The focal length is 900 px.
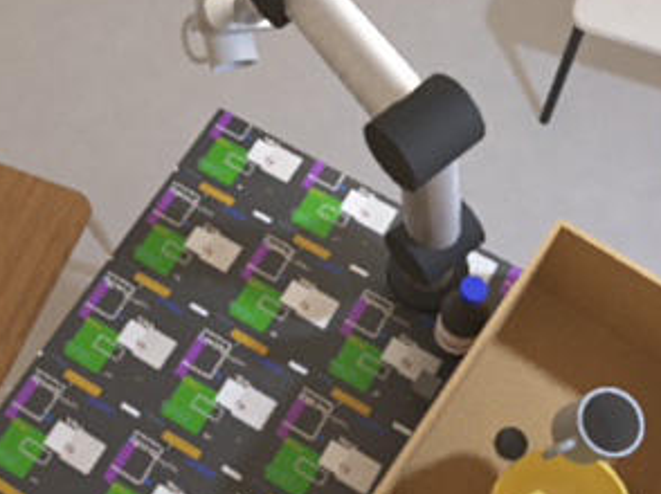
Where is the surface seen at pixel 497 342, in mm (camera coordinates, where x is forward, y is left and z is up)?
(1241, -233, -133)

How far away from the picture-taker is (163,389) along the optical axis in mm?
1237

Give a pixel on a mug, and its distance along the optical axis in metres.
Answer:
(601, 425), 1.046 metres

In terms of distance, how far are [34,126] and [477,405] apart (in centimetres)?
162.1

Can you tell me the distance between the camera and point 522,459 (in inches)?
41.76

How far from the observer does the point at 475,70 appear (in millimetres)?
2407

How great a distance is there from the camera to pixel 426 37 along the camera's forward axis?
2.450 meters

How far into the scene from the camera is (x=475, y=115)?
0.920 metres

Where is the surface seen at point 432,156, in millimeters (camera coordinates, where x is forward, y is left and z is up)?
(911, -104, 93)

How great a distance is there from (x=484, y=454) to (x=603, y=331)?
0.802 feet

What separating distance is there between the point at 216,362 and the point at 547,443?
1.520 ft

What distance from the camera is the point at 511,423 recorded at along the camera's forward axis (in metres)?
1.200

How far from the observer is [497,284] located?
1.275 metres

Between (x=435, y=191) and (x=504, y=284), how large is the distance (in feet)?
1.096

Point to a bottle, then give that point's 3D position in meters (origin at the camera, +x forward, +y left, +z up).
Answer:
(462, 319), at (1.088, -0.161, -0.089)

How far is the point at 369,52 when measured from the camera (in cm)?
98.6
